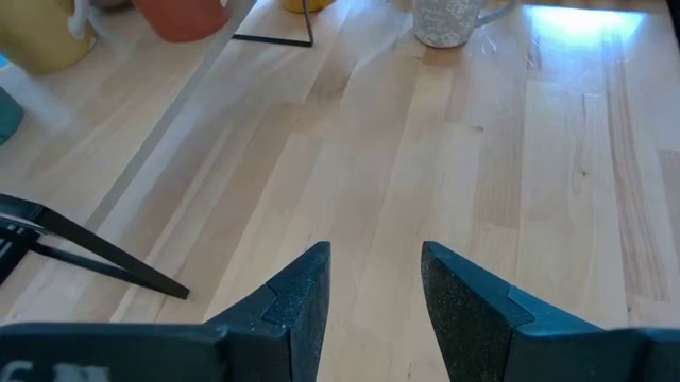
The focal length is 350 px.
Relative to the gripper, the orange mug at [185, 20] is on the left.
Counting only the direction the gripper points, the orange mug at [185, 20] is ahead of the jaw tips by 25 cm.
